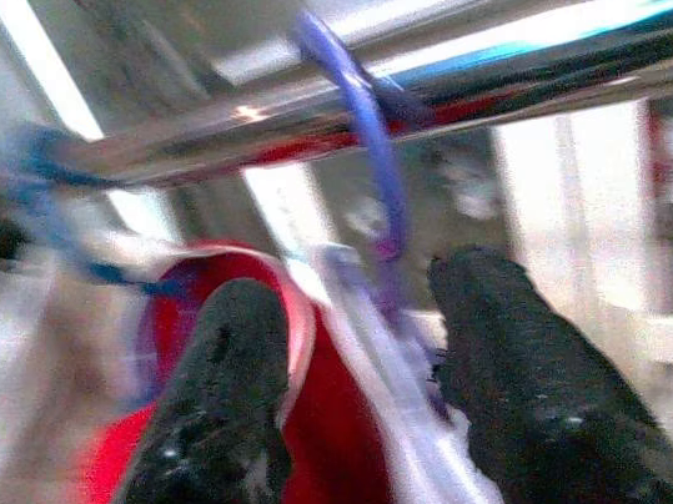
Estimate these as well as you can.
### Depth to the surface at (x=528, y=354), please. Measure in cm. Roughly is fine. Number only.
7

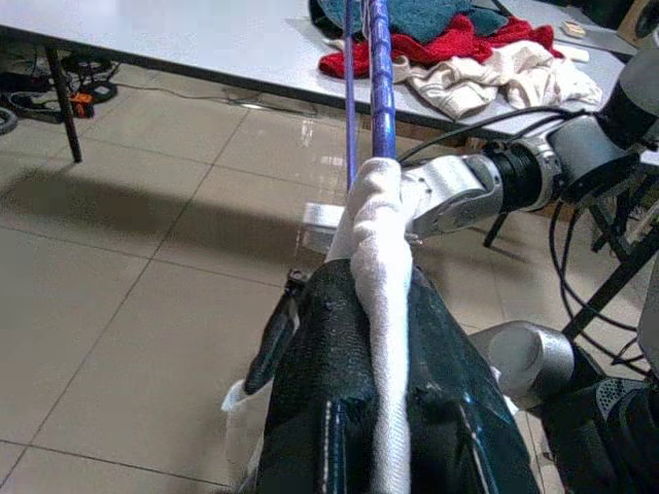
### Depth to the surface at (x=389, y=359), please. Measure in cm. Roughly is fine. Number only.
6

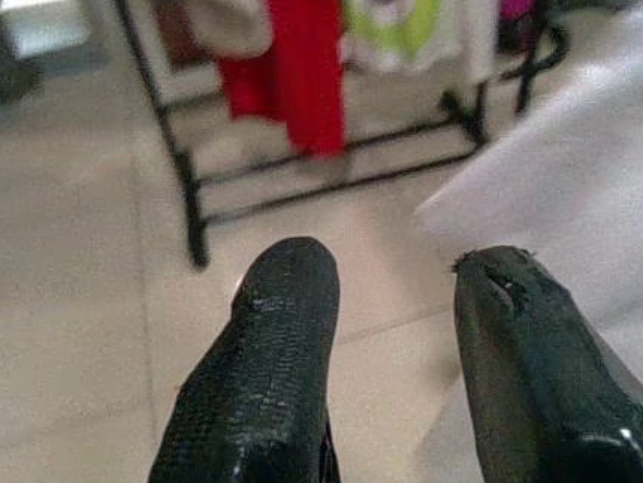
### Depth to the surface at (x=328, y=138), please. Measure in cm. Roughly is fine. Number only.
108

